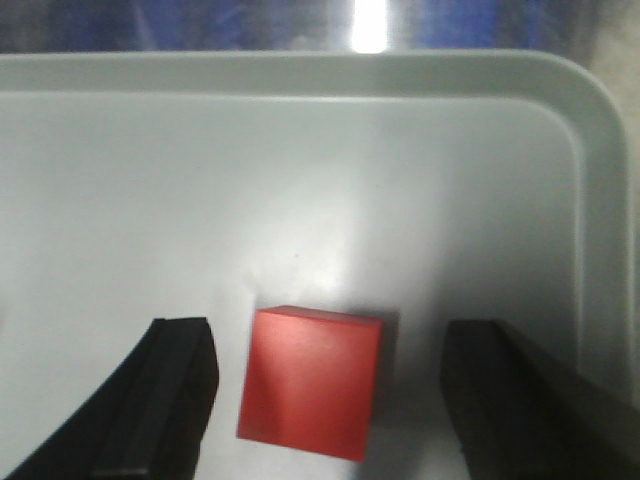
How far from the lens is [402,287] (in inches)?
6.97

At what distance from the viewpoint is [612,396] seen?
82 millimetres

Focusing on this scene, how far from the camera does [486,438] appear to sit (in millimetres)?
83

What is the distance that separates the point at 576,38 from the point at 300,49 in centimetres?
9.6

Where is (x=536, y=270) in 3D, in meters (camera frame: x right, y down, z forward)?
(0.073, 0.016, 0.168)

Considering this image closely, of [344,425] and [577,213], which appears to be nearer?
[344,425]

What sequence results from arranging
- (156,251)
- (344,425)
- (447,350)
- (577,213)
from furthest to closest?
(156,251)
(577,213)
(344,425)
(447,350)

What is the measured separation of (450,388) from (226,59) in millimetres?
133

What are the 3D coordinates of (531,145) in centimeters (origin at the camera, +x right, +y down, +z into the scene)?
(7.4, -2.7, 17.5)

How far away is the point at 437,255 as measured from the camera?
17.7 cm

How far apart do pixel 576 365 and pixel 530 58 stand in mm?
100

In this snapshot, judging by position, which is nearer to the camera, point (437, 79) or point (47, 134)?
point (437, 79)

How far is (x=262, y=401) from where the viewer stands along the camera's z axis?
5.32 inches

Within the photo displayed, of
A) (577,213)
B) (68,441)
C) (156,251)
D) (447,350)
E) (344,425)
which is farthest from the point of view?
(156,251)

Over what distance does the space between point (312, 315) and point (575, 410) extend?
7.7 centimetres

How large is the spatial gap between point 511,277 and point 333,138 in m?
0.081

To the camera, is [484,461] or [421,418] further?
[421,418]

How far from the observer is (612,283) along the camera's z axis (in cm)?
15.1

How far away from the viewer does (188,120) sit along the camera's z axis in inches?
7.75

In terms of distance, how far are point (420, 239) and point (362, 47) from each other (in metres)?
0.073

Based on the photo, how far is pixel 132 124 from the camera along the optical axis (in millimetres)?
201

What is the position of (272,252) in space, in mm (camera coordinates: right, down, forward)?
(-18, 11, 187)

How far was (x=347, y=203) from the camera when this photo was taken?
0.608ft
